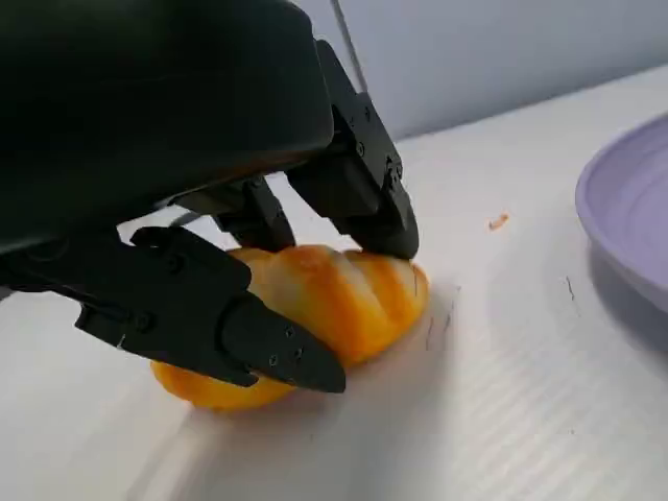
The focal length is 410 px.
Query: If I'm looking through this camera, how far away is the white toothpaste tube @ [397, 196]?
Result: No white toothpaste tube in view, so I can't say.
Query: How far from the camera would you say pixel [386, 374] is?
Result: 0.146 meters from the camera.
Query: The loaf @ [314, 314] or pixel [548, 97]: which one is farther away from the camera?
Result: Pixel [548, 97] is farther.
